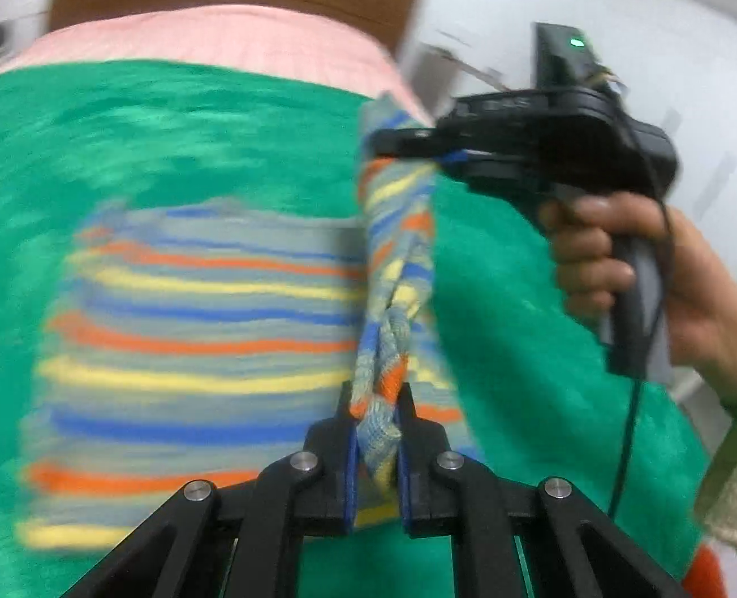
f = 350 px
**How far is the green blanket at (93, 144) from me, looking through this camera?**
27.3 cm or so.

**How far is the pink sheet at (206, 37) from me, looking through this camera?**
87.4 cm or so.

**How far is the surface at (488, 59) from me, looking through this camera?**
168.0 cm or so.

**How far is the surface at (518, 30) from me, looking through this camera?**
154.6 cm or so.

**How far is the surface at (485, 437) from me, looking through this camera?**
20.7 cm or so.

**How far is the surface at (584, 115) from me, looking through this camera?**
12.2 cm or so.

